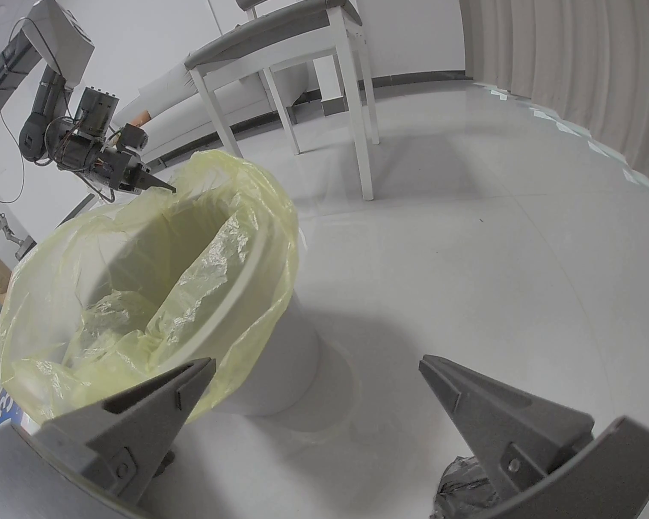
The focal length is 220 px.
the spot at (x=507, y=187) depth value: 45.0cm
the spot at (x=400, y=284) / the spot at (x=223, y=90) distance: 143.7cm
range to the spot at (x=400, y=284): 36.7cm
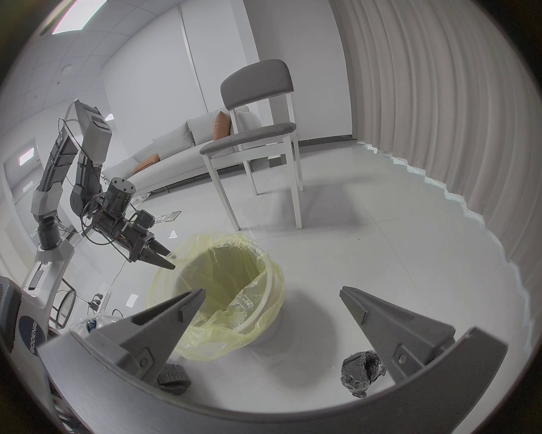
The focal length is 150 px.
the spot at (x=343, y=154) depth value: 141.0cm
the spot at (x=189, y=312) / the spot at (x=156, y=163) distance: 239.4cm
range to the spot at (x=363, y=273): 42.6cm
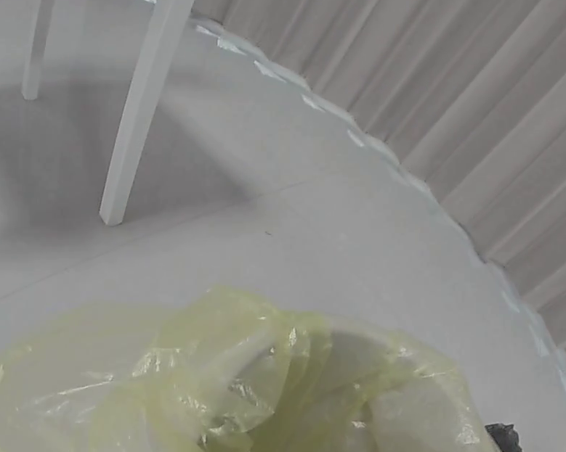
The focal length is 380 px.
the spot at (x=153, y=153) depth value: 68.6cm
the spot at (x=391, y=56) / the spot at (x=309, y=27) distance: 31.1cm
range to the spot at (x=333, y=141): 121.6cm
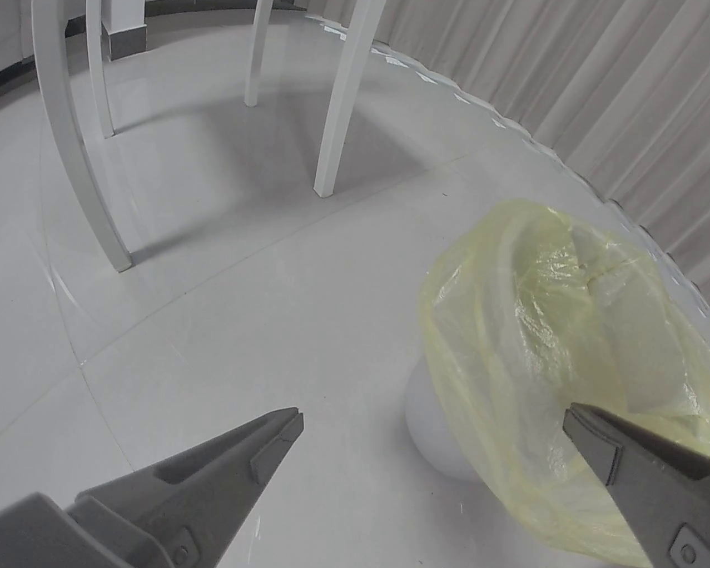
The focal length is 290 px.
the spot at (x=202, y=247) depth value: 39.7cm
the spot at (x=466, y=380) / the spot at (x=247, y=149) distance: 57.9cm
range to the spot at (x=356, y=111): 74.2cm
